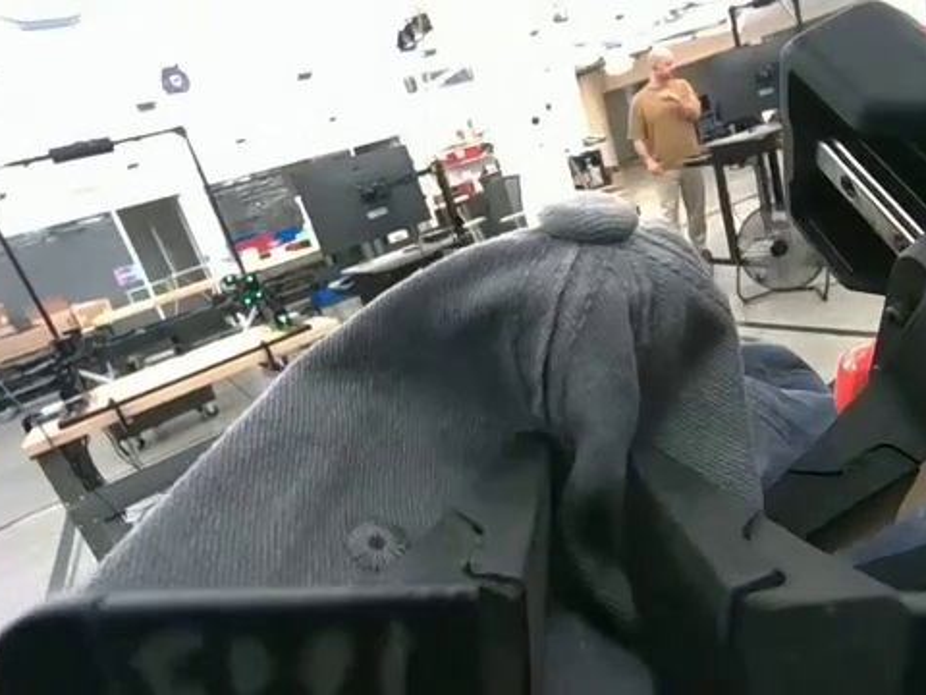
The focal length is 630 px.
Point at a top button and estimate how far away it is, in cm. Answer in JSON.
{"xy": [595, 219], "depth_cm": 10.2}
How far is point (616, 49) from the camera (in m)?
5.017
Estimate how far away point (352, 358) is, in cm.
10.4
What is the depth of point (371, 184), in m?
3.162
